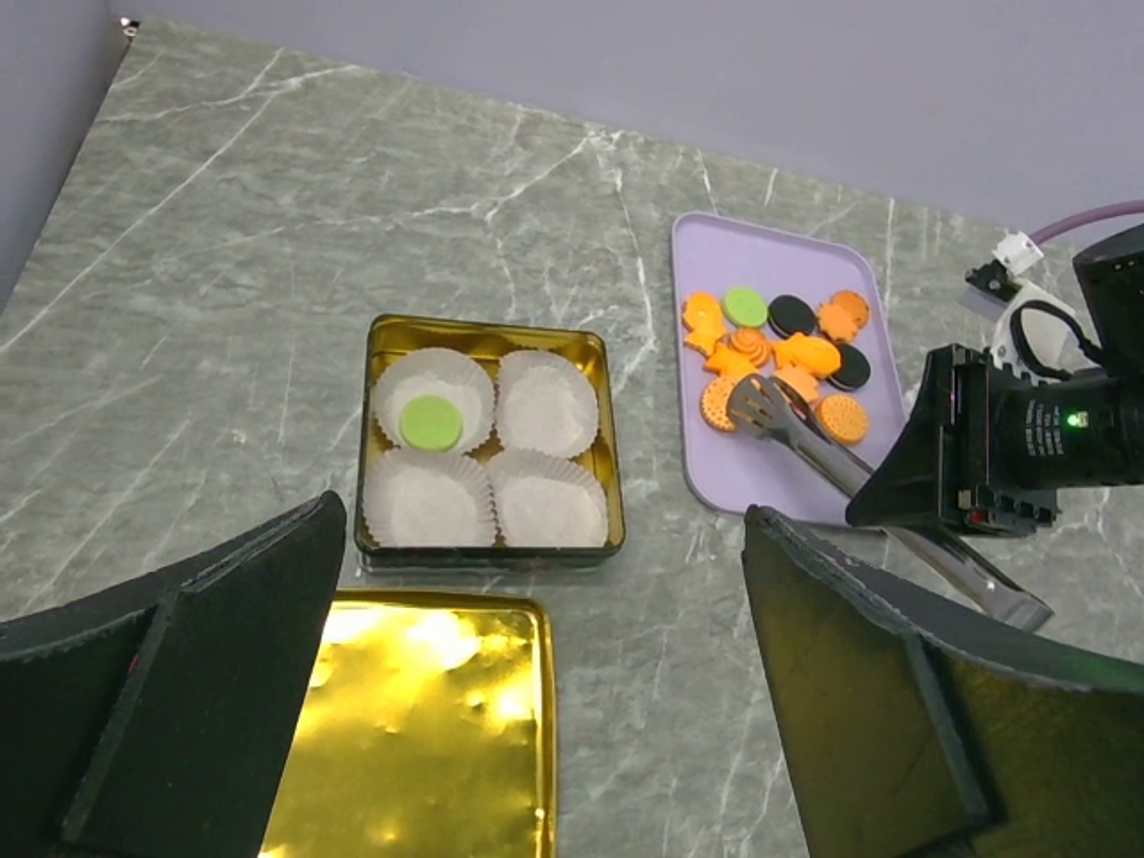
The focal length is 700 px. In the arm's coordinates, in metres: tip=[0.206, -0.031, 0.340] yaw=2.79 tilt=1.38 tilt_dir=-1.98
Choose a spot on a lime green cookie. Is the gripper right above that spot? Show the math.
Lime green cookie: at (431, 428)
Going straight down, the gripper lands at: (408, 705)
Error right in the picture ≈ -0.007 m (measured in the arm's xy plane; from this camera angle, the point appears right of the landing spot)
Error up in the picture ≈ 0.181 m
Picture right, in the arm's axes = (cos(yaw), sin(yaw)) = (cos(2.79), sin(2.79)) = (-0.939, 0.344)
Picture up, in the arm's axes = (-sin(yaw), cos(yaw)) = (-0.344, -0.939)
Move = error right × picture right + error up × picture up = -0.007 × (-0.939, 0.344) + 0.181 × (-0.344, -0.939) = (-0.056, -0.172) m
New position = tip + move = (0.206, -0.031) + (-0.056, -0.172) = (0.150, -0.203) m
Distance to move = √((-0.056)² + (-0.172)²) = 0.181 m
Lined up (within 0.02 m)? 0.181 ≥ 0.02, so no
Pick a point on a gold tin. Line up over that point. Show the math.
Gold tin: at (395, 335)
Going straight down, the gripper lands at: (408, 705)
Error right in the picture ≈ -0.041 m
Error up in the picture ≈ 0.240 m
Picture right, in the arm's axes = (cos(yaw), sin(yaw)) = (cos(2.79), sin(2.79)) = (-0.939, 0.344)
Picture up, in the arm's axes = (-sin(yaw), cos(yaw)) = (-0.344, -0.939)
Move = error right × picture right + error up × picture up = -0.041 × (-0.939, 0.344) + 0.240 × (-0.344, -0.939) = (-0.044, -0.239) m
New position = tip + move = (0.206, -0.031) + (-0.044, -0.239) = (0.162, -0.270) m
Distance to move = √((-0.044)² + (-0.239)²) = 0.243 m
Lined up before moving (within 0.02 m)? 0.243 ≥ 0.02, so no
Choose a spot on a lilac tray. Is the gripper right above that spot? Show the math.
Lilac tray: at (737, 472)
Going straight down, the gripper lands at: (408, 705)
Error right in the picture ≈ 0.239 m
Error up in the picture ≈ 0.189 m
Picture right, in the arm's axes = (cos(yaw), sin(yaw)) = (cos(2.79), sin(2.79)) = (-0.939, 0.344)
Picture up, in the arm's axes = (-sin(yaw), cos(yaw)) = (-0.344, -0.939)
Move = error right × picture right + error up × picture up = 0.239 × (-0.939, 0.344) + 0.189 × (-0.344, -0.939) = (-0.289, -0.095) m
New position = tip + move = (0.206, -0.031) + (-0.289, -0.095) = (-0.083, -0.126) m
Distance to move = √((-0.289)² + (-0.095)²) = 0.304 m
Lined up (within 0.02 m)? 0.304 ≥ 0.02, so no
